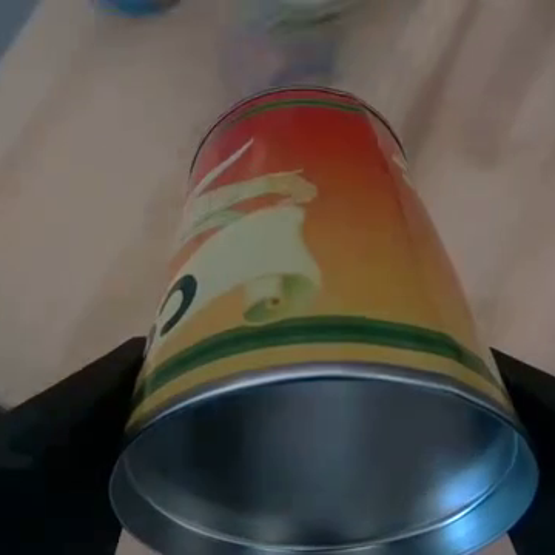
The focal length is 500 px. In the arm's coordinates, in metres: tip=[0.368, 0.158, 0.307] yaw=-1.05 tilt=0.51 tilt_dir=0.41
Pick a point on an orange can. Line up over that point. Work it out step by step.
Orange can: pixel (326, 433)
Going straight down, the gripper lands at: (316, 369)
Gap right in the picture: about 0.002 m
Gap up in the picture: about -0.014 m
Picture right, in the arm's axes = (cos(yaw), sin(yaw)) = (cos(-1.05), sin(-1.05)) = (0.498, -0.867)
Picture up, in the arm's axes = (-sin(yaw), cos(yaw)) = (0.867, 0.498)
Move = gap right * picture right + gap up * picture up = 0.002 * (0.498, -0.867) + (-0.014) * (0.867, 0.498) = (-0.011, -0.009) m
New position = tip + move = (0.368, 0.158) + (-0.011, -0.009) = (0.357, 0.149) m
Distance to move = sqrt((-0.011)^2 + (-0.009)^2) = 0.014 m
Lined up before moving (within 0.02 m)? 0.014 < 0.02, so yes
